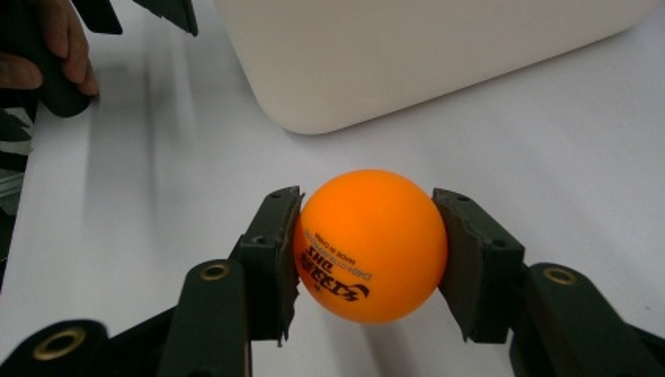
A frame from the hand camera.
Seen from the camera, of the point at (57, 244) and the point at (33, 121) the further one is the point at (33, 121).
Of the point at (513, 319) and the point at (127, 107), the shallower in depth is the point at (513, 319).
The camera sees the point at (623, 351) at a depth of 49 millimetres.
